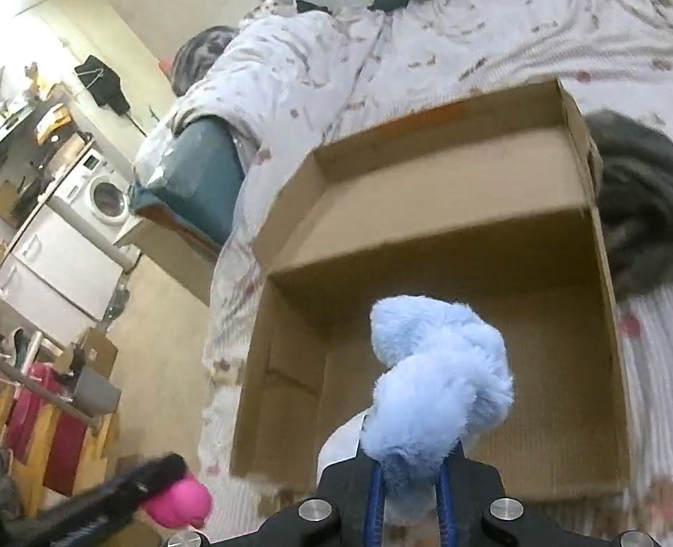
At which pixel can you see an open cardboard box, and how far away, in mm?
(290, 273), 376 mm

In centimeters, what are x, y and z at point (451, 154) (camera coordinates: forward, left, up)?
(40.7, -11.2, 12.2)

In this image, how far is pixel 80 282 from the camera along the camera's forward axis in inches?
94.24

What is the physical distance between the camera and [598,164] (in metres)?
0.23

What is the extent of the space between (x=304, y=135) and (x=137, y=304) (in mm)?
1990

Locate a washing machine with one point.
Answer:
[104,196]

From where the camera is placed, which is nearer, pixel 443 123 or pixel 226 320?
pixel 443 123

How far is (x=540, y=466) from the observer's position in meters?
0.26

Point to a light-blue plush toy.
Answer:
(439, 390)

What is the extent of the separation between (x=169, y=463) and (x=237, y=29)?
130.3 cm

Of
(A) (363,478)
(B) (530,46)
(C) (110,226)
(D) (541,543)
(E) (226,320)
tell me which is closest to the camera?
(D) (541,543)

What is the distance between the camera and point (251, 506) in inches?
15.07

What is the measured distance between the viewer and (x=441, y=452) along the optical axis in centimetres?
9.6

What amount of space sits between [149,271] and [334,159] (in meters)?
2.41

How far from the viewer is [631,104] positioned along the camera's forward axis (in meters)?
0.43

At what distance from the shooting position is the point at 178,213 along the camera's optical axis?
0.66 metres

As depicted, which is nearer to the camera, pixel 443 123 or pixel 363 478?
pixel 363 478

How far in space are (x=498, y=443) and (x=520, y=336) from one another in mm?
93

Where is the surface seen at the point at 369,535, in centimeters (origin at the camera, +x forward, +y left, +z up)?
(7.2, -0.5, -5.1)

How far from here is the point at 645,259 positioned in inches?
11.07
